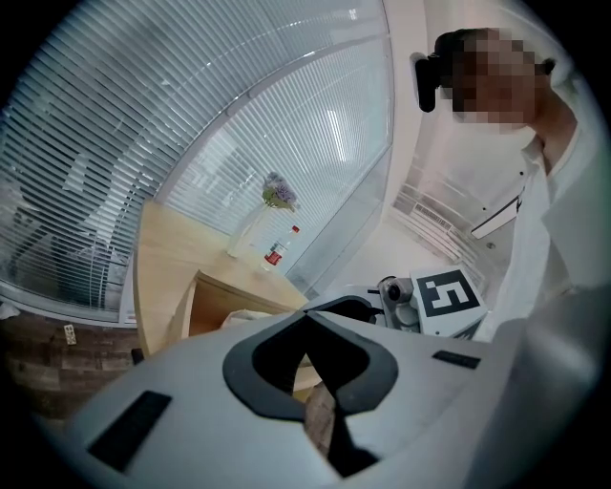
> What's the range from the camera to the holder @ (224, 301)?
A: 0.10 m B: 0.17 m C: 0.06 m D: 0.30 m
B: 0.17 m
> Which has more distance from the camera: the spot at pixel (424, 241) or the spot at pixel (369, 205)?
A: the spot at pixel (369, 205) B: the spot at pixel (424, 241)
B: the spot at pixel (424, 241)
> Depth reading at the spot at pixel (361, 265)?
A: 5.91 m B: 3.32 m
B: 3.32 m
> Does the camera see the spot at pixel (368, 202) at a greater distance than the spot at pixel (402, 244)?
A: Yes B: No
B: No
> ok so the spot at pixel (175, 219) and the spot at pixel (349, 180), which one is further away from the camera in this shot
A: the spot at pixel (349, 180) B: the spot at pixel (175, 219)
A: the spot at pixel (349, 180)
